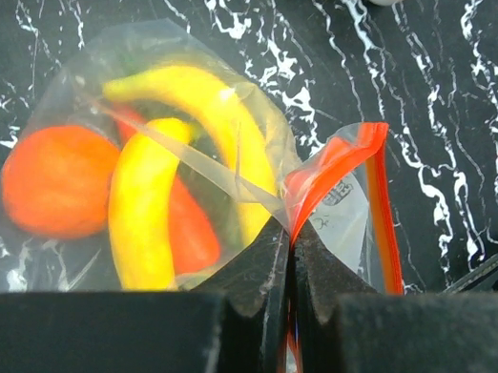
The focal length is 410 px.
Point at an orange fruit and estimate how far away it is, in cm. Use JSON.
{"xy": [61, 161], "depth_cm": 24.9}
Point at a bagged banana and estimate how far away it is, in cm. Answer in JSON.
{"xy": [142, 185], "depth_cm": 23.7}
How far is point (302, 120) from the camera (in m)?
0.378
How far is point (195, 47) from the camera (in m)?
0.338
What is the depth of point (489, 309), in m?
0.033
